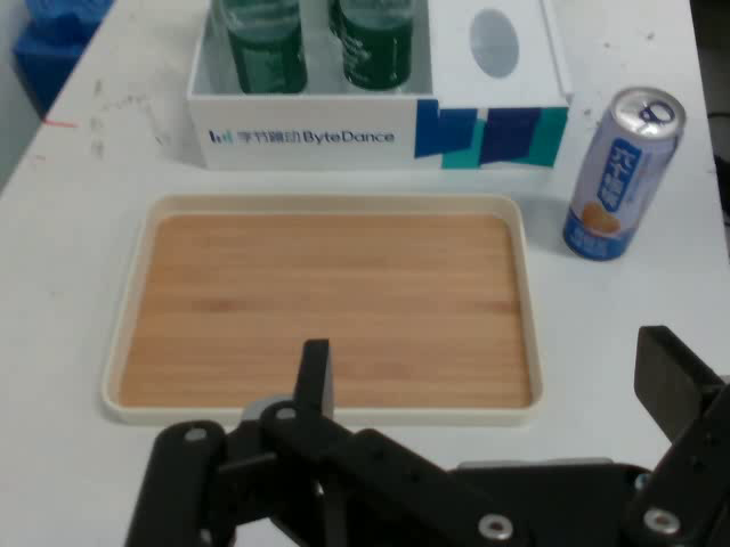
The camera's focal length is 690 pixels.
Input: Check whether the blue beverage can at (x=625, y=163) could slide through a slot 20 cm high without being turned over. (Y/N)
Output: Y
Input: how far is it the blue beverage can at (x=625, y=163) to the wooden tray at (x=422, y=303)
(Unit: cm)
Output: 17.1 cm
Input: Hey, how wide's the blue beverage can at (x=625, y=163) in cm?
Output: 5.3 cm
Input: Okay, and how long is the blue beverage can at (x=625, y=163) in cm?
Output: 13.6 cm
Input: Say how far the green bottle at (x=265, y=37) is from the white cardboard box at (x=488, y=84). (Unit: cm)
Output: 17.8 cm
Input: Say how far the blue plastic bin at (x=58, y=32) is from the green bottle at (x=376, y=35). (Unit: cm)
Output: 43.7 cm
